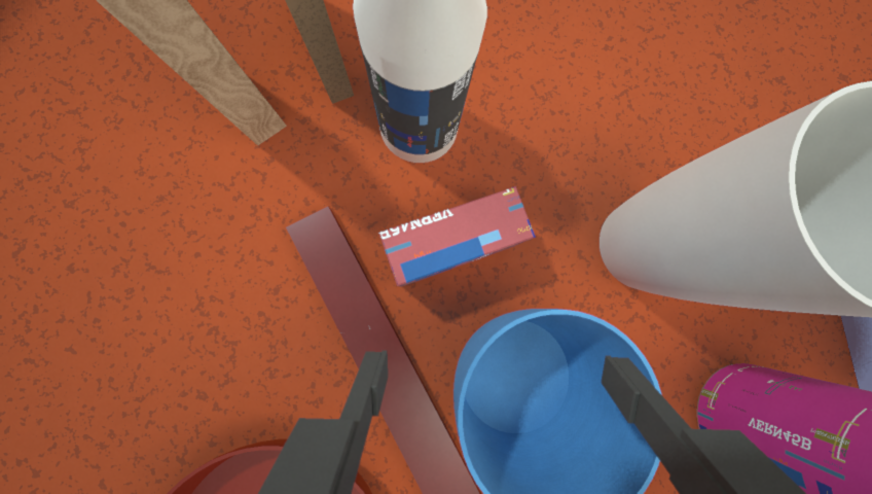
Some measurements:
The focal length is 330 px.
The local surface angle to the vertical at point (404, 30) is 28°.
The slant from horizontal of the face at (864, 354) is 90°.
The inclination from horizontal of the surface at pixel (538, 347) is 0°.
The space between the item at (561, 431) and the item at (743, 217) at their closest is 45 millimetres.
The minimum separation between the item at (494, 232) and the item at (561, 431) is 36 millimetres.
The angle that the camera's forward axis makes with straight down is 8°.
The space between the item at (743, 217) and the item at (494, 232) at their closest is 60 millimetres.
